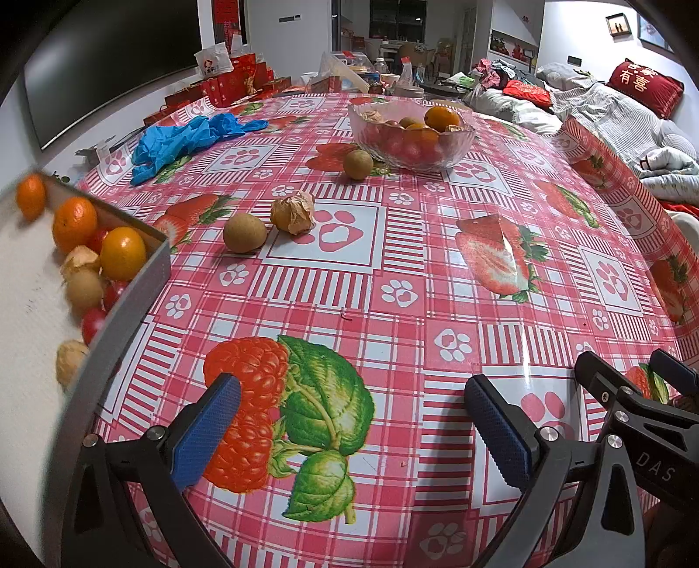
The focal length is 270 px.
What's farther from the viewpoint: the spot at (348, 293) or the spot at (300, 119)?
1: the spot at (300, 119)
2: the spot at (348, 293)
1

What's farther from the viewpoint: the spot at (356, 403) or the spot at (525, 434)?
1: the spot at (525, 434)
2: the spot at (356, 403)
2

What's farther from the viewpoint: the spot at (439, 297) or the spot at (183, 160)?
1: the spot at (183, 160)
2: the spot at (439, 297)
1

